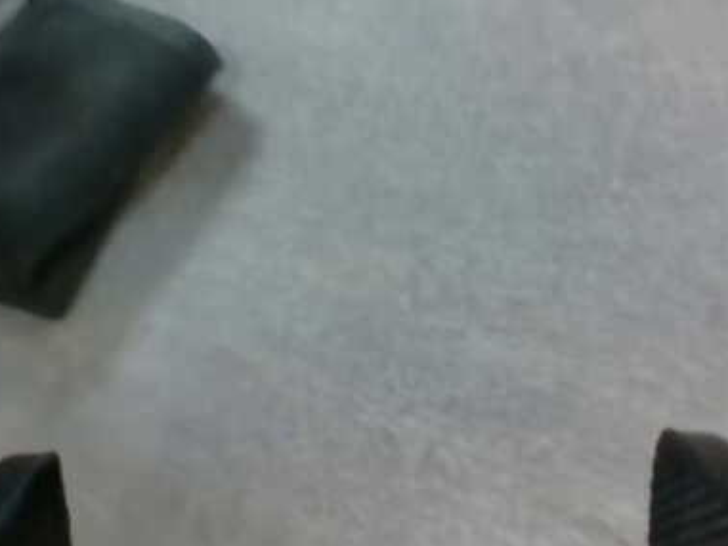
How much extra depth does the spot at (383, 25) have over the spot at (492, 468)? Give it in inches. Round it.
About 5 inches.
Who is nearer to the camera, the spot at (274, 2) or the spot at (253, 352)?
The spot at (253, 352).
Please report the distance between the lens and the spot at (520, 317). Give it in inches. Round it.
About 18 inches.
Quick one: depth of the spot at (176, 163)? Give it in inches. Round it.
About 22 inches.
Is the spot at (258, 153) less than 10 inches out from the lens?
No.
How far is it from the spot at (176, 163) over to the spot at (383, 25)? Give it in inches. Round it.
About 5 inches.
